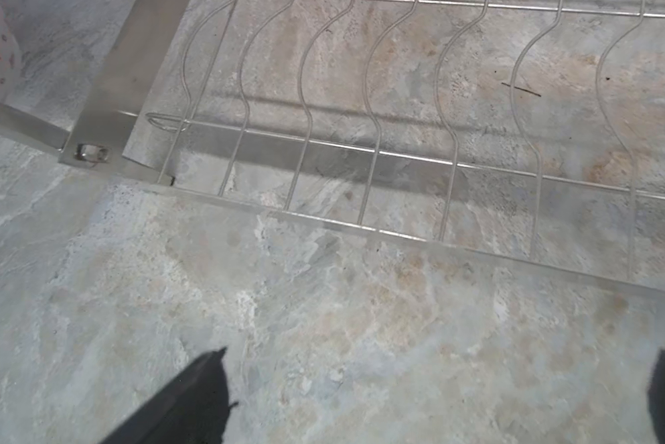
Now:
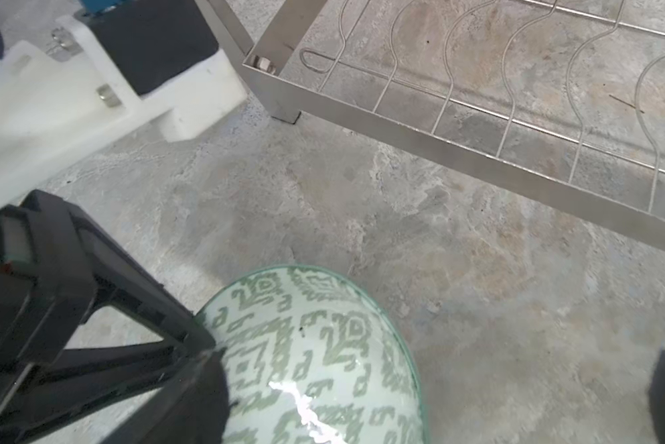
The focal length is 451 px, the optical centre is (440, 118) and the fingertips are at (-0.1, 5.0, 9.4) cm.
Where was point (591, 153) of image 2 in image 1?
[486, 162]
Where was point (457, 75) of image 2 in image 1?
[337, 96]
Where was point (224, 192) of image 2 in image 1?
[103, 290]
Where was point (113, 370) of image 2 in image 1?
out of view
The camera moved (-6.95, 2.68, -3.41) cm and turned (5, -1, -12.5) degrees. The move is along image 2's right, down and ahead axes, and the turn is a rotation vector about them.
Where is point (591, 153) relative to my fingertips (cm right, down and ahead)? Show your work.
Match in image 1: (486, 162)
Lens distortion: small
Corrected for the turn = (486, 162) rotated by (-5, 1, 12.5) degrees = (479, 212)
Shift in x = 479 - 591 = -112 px
Pixels from centre = 479 - 440 = 39 px
Depth = (focal length × move right - pixels from centre × move ahead) / shift = (451 × (-6.95) - 39 × (-3.41)) / (-112) = (-3134.45 - (-132.99)) / (-112) = -3001.46 / (-112) = 26.8 cm
Right of the camera = (x - centre x) × depth / focal length = (591 - 440) × 26.8 / 451 = 9.0 cm
Down from the camera = (y - centre y) × depth / focal length = (153 - 118) × 26.8 / 451 = 2.1 cm
Offset = (right, down, depth) - fingertips = (9.0, 2.1, 26.8) - (-0.1, 5.0, 9.4) = (9.1, -2.9, 17.4) cm
If I closed now, would that point be between the fingertips? no
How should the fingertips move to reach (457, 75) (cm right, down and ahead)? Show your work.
Match in image 1: (337, 96)
Lens distortion: small
Corrected for the turn = (337, 96) rotated by (-5, 1, 12.5) degrees = (348, 114)
Shift in x = 348 - 457 = -109 px
Pixels from centre = 348 - 440 = -92 px
Depth = (focal length × move right - pixels from centre × move ahead) / shift = (451 × (-6.95) - (-92) × (-3.41)) / (-109) = (-3134.45 - 313.72) / (-109) = -3448.17 / (-109) = 31.6 cm
Right of the camera ≈ 1.2 cm
Down from the camera ≈ -2.8 cm
Offset = (right, down, depth) - fingertips = (1.2, -2.8, 31.6) - (-0.1, 5.0, 9.4) = (1.3, -7.8, 22.2) cm
If I closed now, would that point be between the fingertips? no
